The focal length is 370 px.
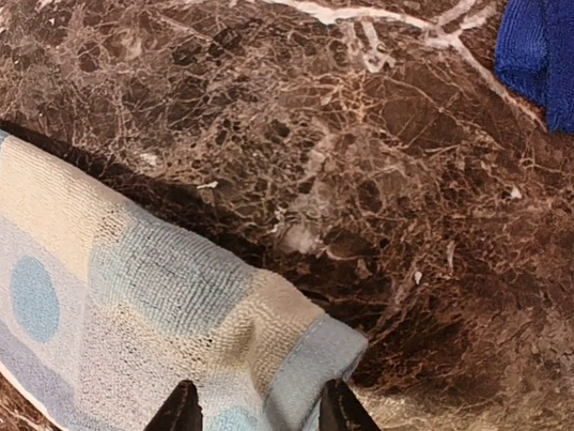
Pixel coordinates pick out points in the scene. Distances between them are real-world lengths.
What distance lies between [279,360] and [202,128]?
0.088 meters

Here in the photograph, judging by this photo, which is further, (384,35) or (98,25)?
(98,25)

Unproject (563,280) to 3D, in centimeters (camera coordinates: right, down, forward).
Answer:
(10.0, 2.3, 10.5)

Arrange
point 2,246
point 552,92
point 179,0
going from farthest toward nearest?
point 2,246 → point 179,0 → point 552,92

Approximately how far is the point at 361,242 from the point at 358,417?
62 mm

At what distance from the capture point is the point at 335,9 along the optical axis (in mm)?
121

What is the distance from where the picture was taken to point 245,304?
0.345 ft

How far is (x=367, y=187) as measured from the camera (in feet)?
0.398

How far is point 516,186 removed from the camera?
109 millimetres

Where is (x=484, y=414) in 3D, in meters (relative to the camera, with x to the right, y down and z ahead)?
(0.076, 0.075, 0.112)

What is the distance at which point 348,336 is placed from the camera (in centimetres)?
10.2

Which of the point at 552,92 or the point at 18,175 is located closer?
the point at 552,92

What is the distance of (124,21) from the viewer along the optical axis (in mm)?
143

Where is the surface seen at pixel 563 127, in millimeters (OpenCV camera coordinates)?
(97, -30, 101)

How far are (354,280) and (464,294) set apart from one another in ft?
0.129

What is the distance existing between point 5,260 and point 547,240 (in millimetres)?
250

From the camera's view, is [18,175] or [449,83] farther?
[18,175]

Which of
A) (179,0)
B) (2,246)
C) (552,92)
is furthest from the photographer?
(2,246)

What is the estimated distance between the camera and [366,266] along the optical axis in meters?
0.122

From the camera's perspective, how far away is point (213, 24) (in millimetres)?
133

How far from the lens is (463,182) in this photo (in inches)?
4.47

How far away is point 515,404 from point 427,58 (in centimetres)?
13.2
